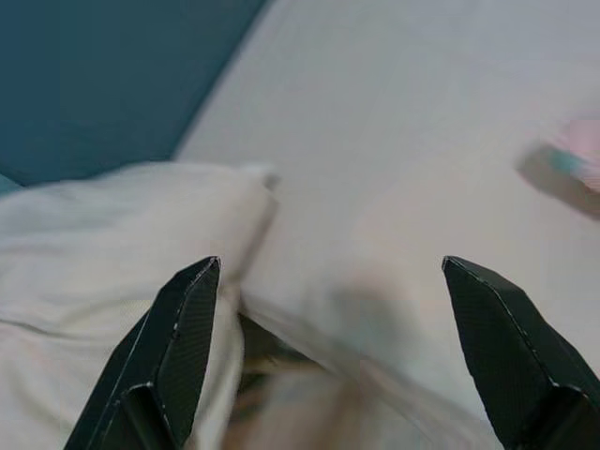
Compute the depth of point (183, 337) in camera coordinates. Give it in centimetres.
8.1cm
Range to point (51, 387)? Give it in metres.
0.298m
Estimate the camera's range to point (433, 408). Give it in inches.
10.6in
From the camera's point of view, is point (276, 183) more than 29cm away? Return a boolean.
true
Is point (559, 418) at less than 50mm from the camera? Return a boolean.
false
